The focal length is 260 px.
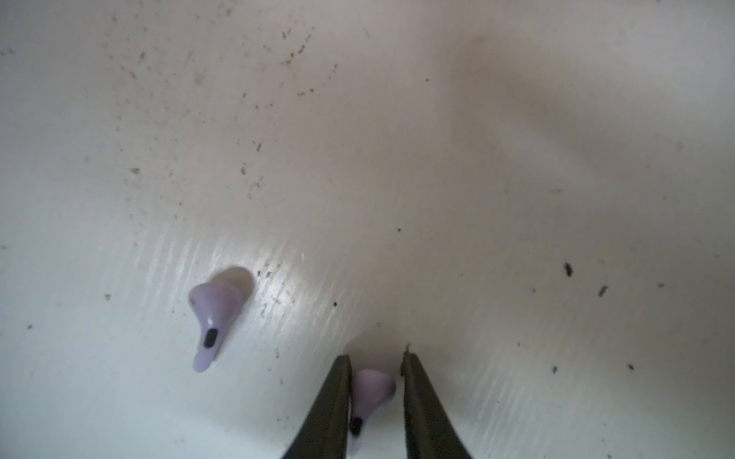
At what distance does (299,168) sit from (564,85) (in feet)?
0.323

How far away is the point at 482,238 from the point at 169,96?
0.388 ft

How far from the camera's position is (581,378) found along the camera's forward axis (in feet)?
0.330

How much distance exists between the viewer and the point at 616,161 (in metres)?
0.095

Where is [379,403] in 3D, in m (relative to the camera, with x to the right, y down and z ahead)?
(0.001, 0.062, 0.094)

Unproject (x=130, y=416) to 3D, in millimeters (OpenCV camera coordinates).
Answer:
(-90, 66, 94)

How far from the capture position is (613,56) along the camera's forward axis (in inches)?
3.63

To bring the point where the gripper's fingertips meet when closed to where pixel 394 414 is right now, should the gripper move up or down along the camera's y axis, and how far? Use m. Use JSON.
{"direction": "down", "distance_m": 0.019}

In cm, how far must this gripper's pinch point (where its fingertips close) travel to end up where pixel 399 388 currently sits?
1.4

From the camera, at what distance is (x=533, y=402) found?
101 mm

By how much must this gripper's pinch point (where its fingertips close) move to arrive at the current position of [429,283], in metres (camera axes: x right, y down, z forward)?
(0.021, -0.029, 0.002)

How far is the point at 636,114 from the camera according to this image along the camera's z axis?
94 millimetres

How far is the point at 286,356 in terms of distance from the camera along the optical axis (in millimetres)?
97

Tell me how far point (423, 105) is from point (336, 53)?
0.034 metres

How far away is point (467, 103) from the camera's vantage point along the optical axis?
91 millimetres

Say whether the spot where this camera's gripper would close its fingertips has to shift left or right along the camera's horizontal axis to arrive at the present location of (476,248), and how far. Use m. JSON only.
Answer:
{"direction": "right", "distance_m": 0.038}

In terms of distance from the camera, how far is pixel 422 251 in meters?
0.095

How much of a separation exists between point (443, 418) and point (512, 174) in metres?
0.076

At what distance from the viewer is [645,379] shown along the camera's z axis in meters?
0.101

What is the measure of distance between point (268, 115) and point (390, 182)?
1.87 inches

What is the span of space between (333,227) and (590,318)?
4.05 inches

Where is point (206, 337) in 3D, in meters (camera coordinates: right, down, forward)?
(-0.053, 0.033, 0.080)
